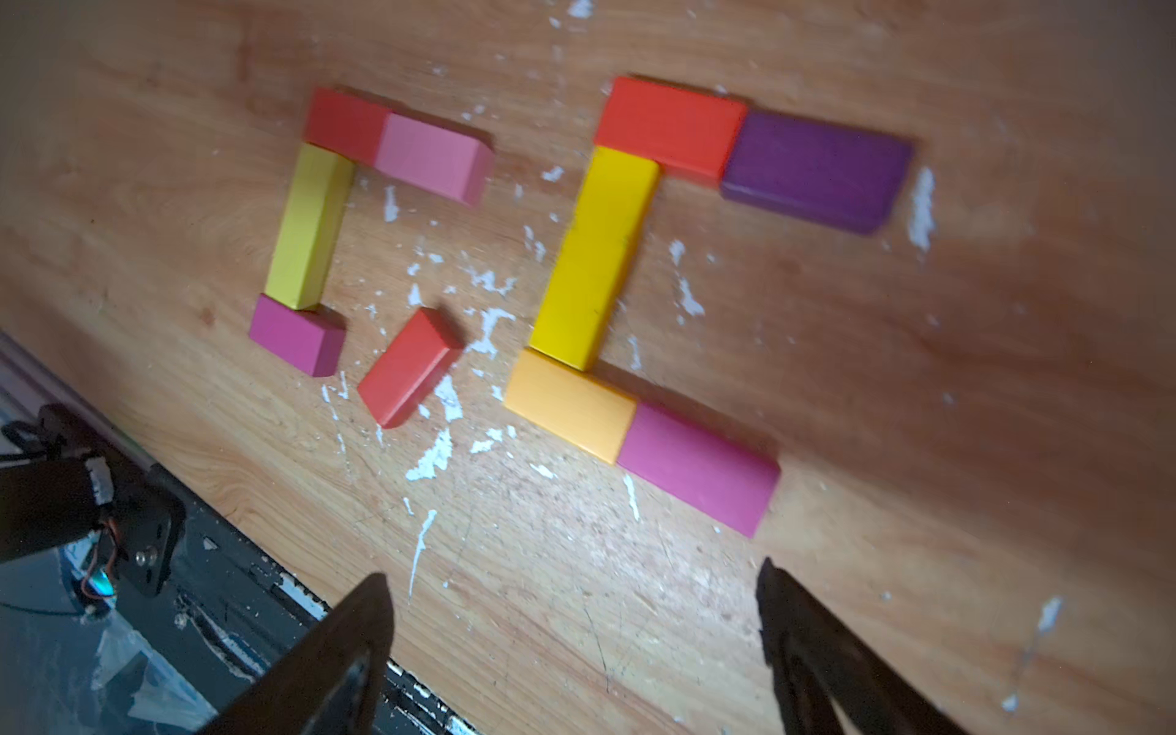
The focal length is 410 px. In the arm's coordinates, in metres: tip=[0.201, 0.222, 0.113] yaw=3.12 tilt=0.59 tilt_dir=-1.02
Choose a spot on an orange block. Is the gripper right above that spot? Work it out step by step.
Orange block: at (663, 124)
Spot straight below the gripper: (652, 482)
Gap right in the picture ≈ 0.007 m
Gap up in the picture ≈ 0.145 m
Picture right, in the arm's axes = (cos(yaw), sin(yaw)) = (cos(3.12), sin(3.12)) = (-1.000, 0.022)
Picture up, in the arm's axes = (-sin(yaw), cos(yaw)) = (-0.022, -1.000)
Move = gap right × picture right + gap up × picture up = 0.007 × (-1.000, 0.022) + 0.145 × (-0.022, -1.000) = (-0.010, -0.145) m
Target = tip + move = (0.201, 0.222) + (-0.010, -0.145) = (0.191, 0.077) m
Distance to move = √((-0.010)² + (-0.145)²) = 0.145 m
Lined up (within 0.02 m)? 0.145 ≥ 0.02, so no
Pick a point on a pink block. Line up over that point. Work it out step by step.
Pink block: at (712, 473)
Spot straight below the gripper: (652, 482)
Gap right in the picture ≈ 0.026 m
Gap up in the picture ≈ 0.010 m
Picture right, in the arm's axes = (cos(yaw), sin(yaw)) = (cos(3.12), sin(3.12)) = (-1.000, 0.022)
Picture up, in the arm's axes = (-sin(yaw), cos(yaw)) = (-0.022, -1.000)
Move = gap right × picture right + gap up × picture up = 0.026 × (-1.000, 0.022) + 0.010 × (-0.022, -1.000) = (-0.026, -0.009) m
Target = tip + move = (0.201, 0.222) + (-0.026, -0.009) = (0.175, 0.213) m
Distance to move = √((-0.026)² + (-0.009)²) = 0.028 m
Lined up already (within 0.02 m)? 0.028 ≥ 0.02, so no
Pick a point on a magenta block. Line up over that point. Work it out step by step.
Magenta block: at (430, 157)
Spot straight below the gripper: (652, 482)
Gap right in the picture ≈ -0.111 m
Gap up in the picture ≈ 0.150 m
Picture right, in the arm's axes = (cos(yaw), sin(yaw)) = (cos(3.12), sin(3.12)) = (-1.000, 0.022)
Picture up, in the arm's axes = (-sin(yaw), cos(yaw)) = (-0.022, -1.000)
Move = gap right × picture right + gap up × picture up = -0.111 × (-1.000, 0.022) + 0.150 × (-0.022, -1.000) = (0.108, -0.152) m
Target = tip + move = (0.201, 0.222) + (0.108, -0.152) = (0.309, 0.070) m
Distance to move = √(0.108² + (-0.152)²) = 0.186 m
Lined up already (within 0.02 m)? 0.186 ≥ 0.02, so no
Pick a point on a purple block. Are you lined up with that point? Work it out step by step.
Purple block: at (822, 172)
Spot straight below the gripper: (652, 482)
Gap right in the picture ≈ 0.065 m
Gap up in the picture ≈ 0.117 m
Picture right, in the arm's axes = (cos(yaw), sin(yaw)) = (cos(3.12), sin(3.12)) = (-1.000, 0.022)
Picture up, in the arm's axes = (-sin(yaw), cos(yaw)) = (-0.022, -1.000)
Move = gap right × picture right + gap up × picture up = 0.065 × (-1.000, 0.022) + 0.117 × (-0.022, -1.000) = (-0.068, -0.116) m
Target = tip + move = (0.201, 0.222) + (-0.068, -0.116) = (0.133, 0.106) m
Distance to move = √((-0.068)² + (-0.116)²) = 0.134 m
Lined up (within 0.02 m)? 0.134 ≥ 0.02, so no
